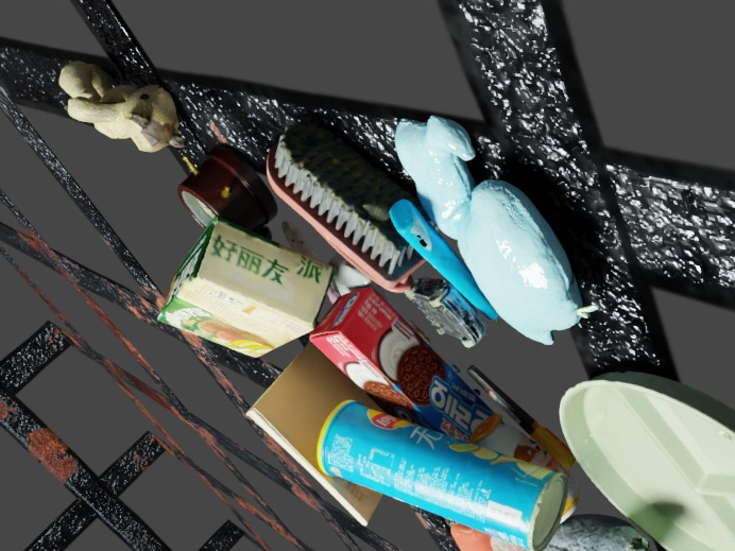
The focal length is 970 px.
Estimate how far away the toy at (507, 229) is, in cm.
60.8
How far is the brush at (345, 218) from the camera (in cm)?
71.8
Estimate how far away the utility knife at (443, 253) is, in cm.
67.9
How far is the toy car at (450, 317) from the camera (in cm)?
75.1
